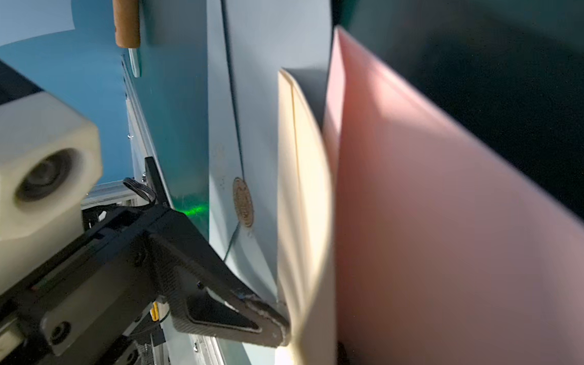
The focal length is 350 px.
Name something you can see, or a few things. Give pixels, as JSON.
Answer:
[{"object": "pale blue envelope", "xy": [271, 66]}, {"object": "cream envelope", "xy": [302, 199]}, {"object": "pink envelope", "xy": [484, 253]}]

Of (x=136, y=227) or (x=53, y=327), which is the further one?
(x=136, y=227)

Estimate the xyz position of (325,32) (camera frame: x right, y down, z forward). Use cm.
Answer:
(1.0, -3.9, 9.4)

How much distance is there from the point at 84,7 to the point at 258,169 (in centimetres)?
52.4

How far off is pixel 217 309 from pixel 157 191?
310 millimetres

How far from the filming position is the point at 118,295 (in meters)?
0.157

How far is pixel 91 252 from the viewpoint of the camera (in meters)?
0.149

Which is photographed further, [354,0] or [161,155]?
[161,155]

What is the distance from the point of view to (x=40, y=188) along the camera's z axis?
0.107 m

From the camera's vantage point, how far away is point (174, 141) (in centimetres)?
33.1

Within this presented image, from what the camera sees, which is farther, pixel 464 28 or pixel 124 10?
pixel 124 10

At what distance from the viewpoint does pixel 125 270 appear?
0.517 feet

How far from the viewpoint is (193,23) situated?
8.21 inches

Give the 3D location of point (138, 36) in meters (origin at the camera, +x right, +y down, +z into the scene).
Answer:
(-0.155, -0.139, 0.355)

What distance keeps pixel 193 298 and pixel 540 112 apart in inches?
6.29

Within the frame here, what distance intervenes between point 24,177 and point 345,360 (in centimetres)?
9.9

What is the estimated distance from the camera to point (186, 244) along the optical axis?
16.2cm

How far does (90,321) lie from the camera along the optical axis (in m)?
0.145
